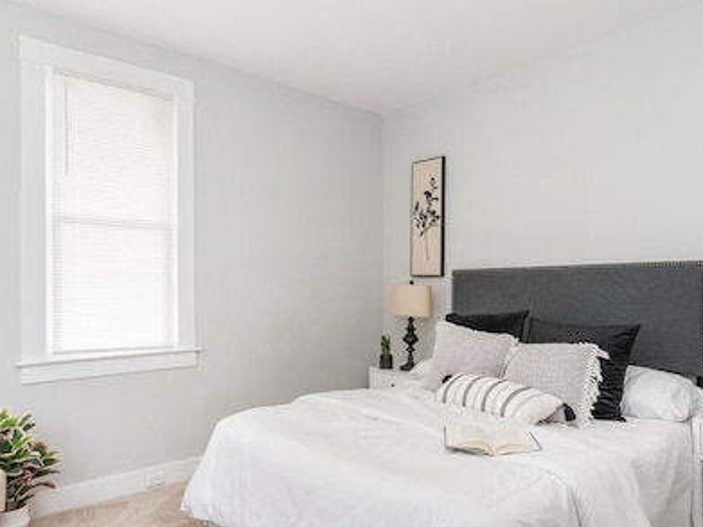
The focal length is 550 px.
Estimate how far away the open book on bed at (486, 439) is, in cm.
208.9
